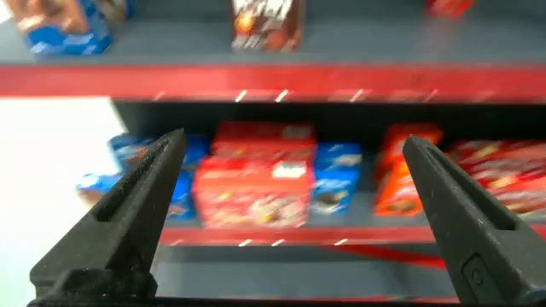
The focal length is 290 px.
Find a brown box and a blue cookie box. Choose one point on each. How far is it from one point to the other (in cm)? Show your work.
Brown box: at (268, 20), depth ≈ 34.2 cm
Blue cookie box: at (52, 42), depth ≈ 35.8 cm
Gap in the image plane ≈ 27.0 cm
Depth gap = 35.8 - 34.2 = 1.6 cm
Distance = √(gap in the image plane² + depth gap²) = √(27.0² + 1.6²) = 27.0 cm
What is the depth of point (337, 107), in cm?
75.1
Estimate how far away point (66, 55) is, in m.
0.37
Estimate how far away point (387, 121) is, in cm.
78.8
